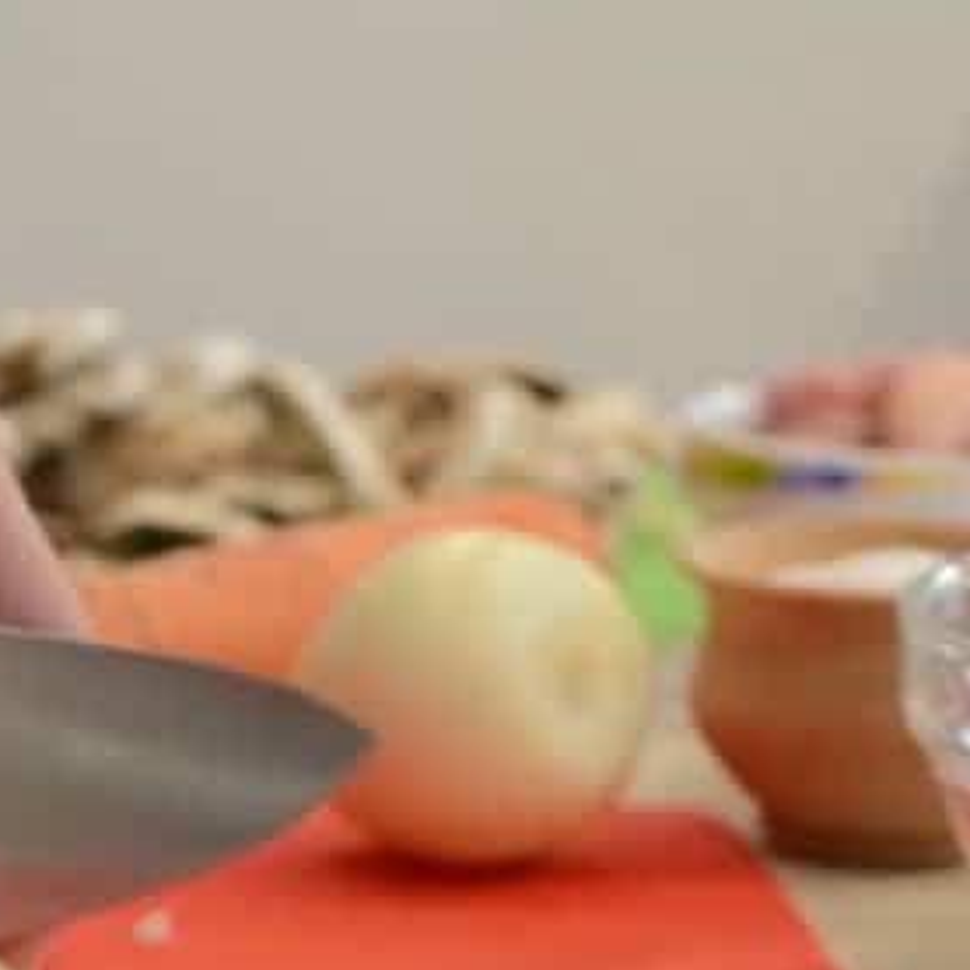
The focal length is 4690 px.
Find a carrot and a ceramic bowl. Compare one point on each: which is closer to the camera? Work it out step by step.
Carrot: pixel (288, 579), depth ≈ 102.9 cm
Ceramic bowl: pixel (817, 691), depth ≈ 91.7 cm
Compare the depths: 91.7 < 102.9
Closer to the camera: ceramic bowl
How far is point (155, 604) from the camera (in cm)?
101.1
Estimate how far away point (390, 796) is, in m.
0.918
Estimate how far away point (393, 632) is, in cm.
91.3
